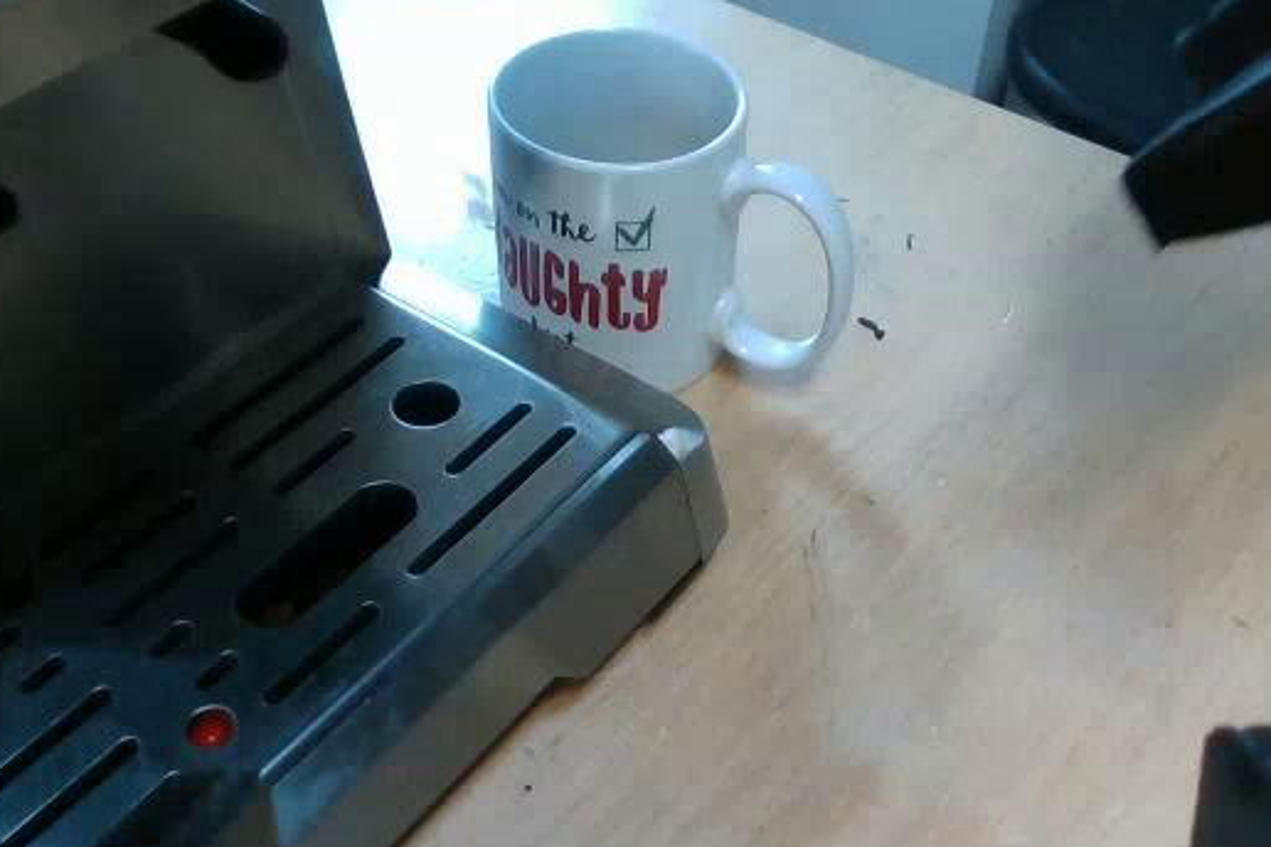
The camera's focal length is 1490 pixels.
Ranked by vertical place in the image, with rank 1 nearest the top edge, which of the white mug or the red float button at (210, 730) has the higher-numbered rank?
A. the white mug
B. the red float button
B. the red float button

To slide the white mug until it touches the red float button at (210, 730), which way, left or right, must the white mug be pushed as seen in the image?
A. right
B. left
B. left

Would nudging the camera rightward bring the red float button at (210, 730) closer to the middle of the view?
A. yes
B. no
B. no

